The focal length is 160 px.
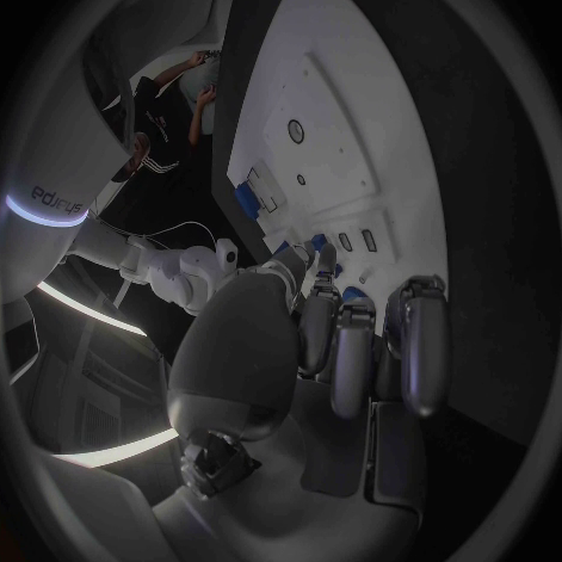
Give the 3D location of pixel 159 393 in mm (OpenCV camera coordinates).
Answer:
(-2124, 1548, 2086)

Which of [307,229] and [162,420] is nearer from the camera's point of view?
[307,229]

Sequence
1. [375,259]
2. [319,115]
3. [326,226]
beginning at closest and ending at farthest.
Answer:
[319,115]
[375,259]
[326,226]

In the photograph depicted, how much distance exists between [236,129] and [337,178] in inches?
7.61

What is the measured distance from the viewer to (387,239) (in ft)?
0.446

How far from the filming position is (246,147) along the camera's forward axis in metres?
0.233

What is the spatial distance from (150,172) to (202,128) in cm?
44.4

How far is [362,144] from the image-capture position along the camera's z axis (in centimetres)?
10.6

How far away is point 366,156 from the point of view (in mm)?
109

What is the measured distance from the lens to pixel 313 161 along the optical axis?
15.0 cm

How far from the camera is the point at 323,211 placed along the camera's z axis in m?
0.199

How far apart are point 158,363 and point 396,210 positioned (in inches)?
127.13

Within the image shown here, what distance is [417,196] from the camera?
0.310 ft

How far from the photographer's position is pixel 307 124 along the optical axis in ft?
0.409

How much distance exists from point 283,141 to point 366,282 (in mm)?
186

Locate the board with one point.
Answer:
(390, 115)

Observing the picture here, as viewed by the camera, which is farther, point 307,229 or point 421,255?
point 307,229

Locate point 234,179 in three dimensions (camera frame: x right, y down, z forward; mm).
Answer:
(-112, -194, 350)
